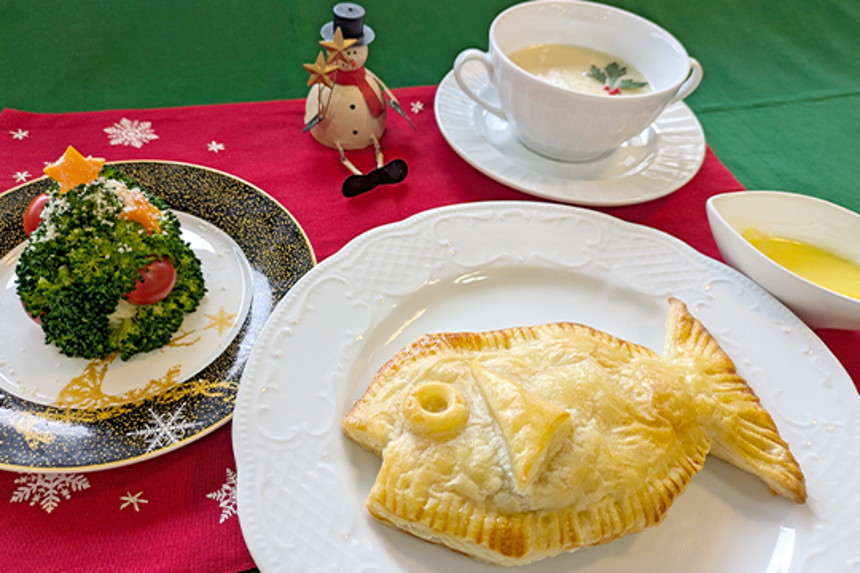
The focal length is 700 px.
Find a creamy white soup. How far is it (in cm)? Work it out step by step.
Location: (582, 69)
Edges: (510, 54), (650, 86)
Apparent size = sqrt((650 - 510)**2 + (86 - 54)**2) = 144 px
True size ~ 8.8 cm
Distance from the camera = focal length * true size / apparent size = 700 * 8.8 / 144 = 42.8 cm
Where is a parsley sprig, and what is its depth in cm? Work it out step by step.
Location: (613, 77)
Edges: (586, 72), (645, 85)
Apparent size = sqrt((645 - 586)**2 + (85 - 72)**2) = 60 px
True size ~ 3.7 cm
Distance from the camera = focal length * true size / apparent size = 700 * 3.7 / 60 = 43.2 cm
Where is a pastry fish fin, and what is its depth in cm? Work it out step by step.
Location: (731, 406)
Edges: (669, 300), (797, 502)
Apparent size = sqrt((797 - 669)**2 + (502 - 300)**2) = 239 px
True size ~ 10.2 cm
Distance from the camera = focal length * true size / apparent size = 700 * 10.2 / 239 = 29.9 cm
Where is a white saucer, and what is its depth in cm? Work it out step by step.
Location: (570, 179)
Edges: (440, 128), (695, 172)
Apparent size = sqrt((695 - 440)**2 + (172 - 128)**2) = 259 px
True size ~ 15.6 cm
Distance from the camera = focal length * true size / apparent size = 700 * 15.6 / 259 = 42.2 cm
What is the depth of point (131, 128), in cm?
42.3
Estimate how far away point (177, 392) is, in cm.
30.0
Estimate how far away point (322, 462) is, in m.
0.280
